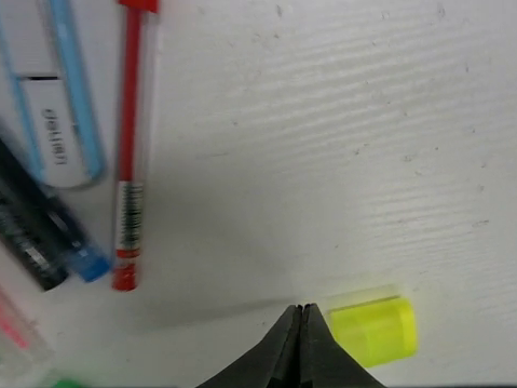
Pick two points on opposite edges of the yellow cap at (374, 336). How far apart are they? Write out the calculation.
Real span ≈ 2.6 cm
Edge pixels: (368, 303), (380, 363)
Span in pixels = √((380 − 368)² + (363 − 303)²) = 61 px
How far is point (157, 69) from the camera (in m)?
0.12
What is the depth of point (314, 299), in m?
0.17
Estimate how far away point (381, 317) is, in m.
0.17
